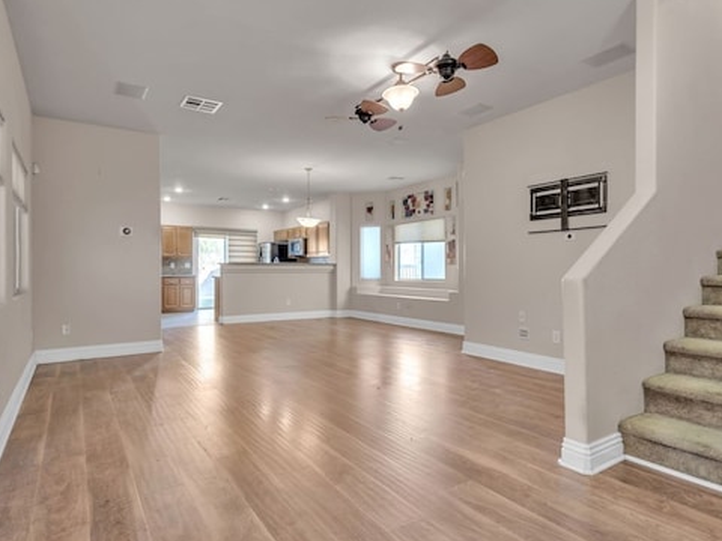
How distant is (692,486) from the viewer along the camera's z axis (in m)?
1.96

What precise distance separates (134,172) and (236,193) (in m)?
4.09

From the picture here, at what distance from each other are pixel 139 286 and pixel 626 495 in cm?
530

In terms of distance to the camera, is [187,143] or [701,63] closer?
[701,63]

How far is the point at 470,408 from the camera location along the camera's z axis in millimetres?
3192

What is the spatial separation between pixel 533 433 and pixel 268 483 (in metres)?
1.60

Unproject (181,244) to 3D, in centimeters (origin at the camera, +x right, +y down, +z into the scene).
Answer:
(-431, -64, 1086)

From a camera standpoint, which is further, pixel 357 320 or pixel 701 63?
pixel 357 320

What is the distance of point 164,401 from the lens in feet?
11.3

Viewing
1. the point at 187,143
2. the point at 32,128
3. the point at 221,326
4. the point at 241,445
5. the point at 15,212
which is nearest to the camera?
the point at 241,445

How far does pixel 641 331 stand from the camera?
7.92 feet

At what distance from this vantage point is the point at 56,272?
4992 mm

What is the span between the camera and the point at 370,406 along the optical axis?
3281 mm

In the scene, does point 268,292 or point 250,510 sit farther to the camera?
point 268,292

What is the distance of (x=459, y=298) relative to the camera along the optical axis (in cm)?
697

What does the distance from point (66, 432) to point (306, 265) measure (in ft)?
20.8

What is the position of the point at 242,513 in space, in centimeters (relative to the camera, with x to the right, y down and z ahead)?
(-49, 101, 188)

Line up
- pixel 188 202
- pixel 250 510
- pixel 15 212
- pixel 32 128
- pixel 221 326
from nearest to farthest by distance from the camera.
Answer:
pixel 250 510
pixel 15 212
pixel 32 128
pixel 221 326
pixel 188 202

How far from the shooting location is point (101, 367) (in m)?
4.70

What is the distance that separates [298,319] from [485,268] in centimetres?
491

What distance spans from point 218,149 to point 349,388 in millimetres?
3977

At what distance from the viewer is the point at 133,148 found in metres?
5.36

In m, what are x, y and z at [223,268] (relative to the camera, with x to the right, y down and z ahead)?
(-2.54, -0.05, 8.32)
